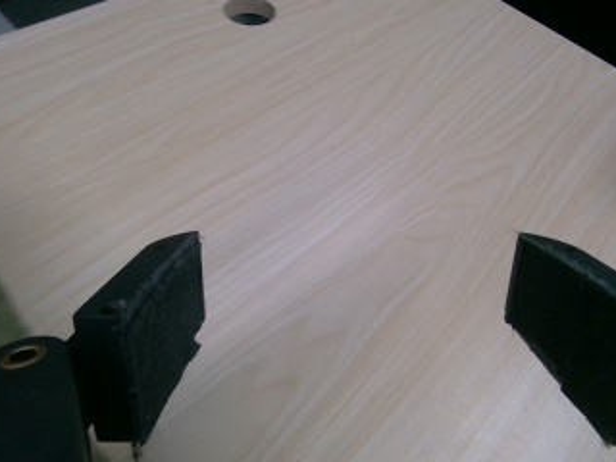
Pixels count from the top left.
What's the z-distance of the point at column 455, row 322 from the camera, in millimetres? 259 millimetres
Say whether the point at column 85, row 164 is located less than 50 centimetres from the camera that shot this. yep
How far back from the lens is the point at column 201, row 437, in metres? 0.213 metres
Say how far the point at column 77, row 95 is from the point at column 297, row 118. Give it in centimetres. 16.8 centimetres
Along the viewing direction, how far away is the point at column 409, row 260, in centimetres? 27.7 centimetres
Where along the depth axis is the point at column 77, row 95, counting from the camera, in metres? 0.322 metres
